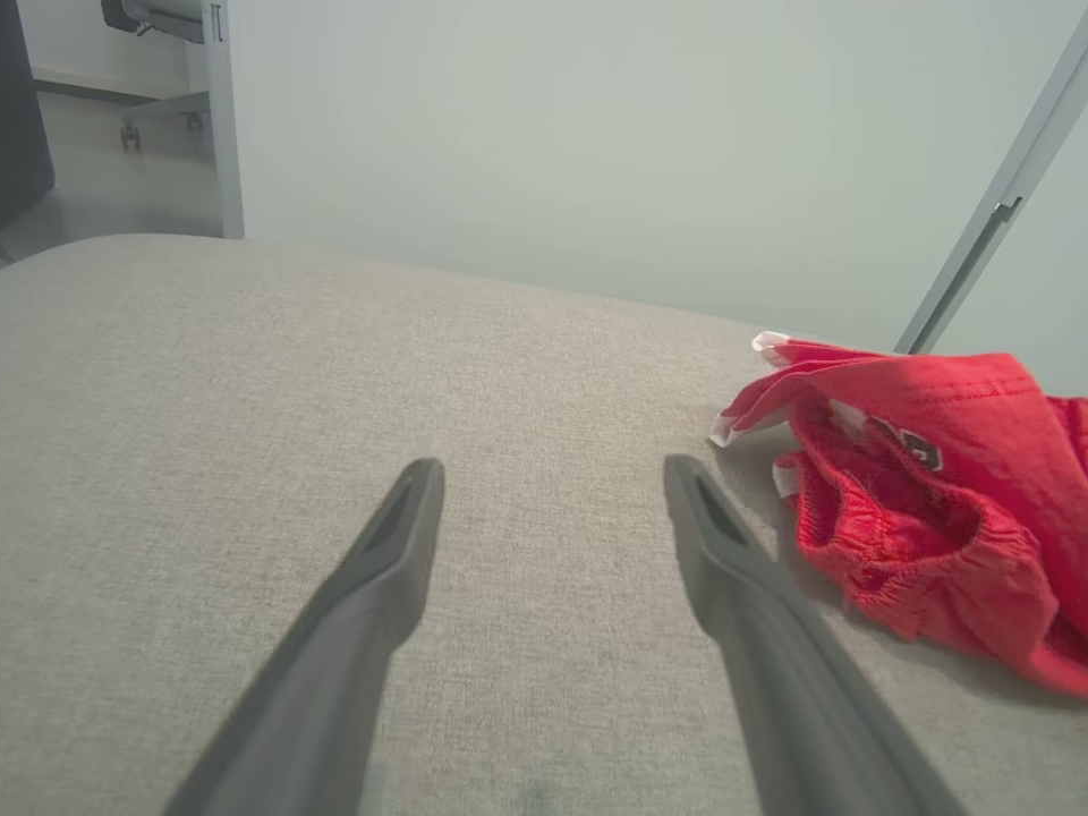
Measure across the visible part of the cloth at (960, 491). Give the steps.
Real size ≈ 12.1 cm
Opposite edges: (909, 637), (1009, 355)
Size in pixels = √((1009 − 909)² + (637 − 355)²) = 299 px
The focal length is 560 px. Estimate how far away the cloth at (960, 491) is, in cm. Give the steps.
Distance from the camera = focal length × real size ÷ size in pixels = 560 × 12.1 ÷ 299 = 22.7 cm
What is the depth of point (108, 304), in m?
0.31
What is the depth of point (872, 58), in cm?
63.4
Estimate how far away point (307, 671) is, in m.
0.06
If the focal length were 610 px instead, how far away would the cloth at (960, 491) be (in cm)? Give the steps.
Distance from the camera = focal length × real size ÷ size in pixels = 610 × 12.1 ÷ 299 = 24.7 cm
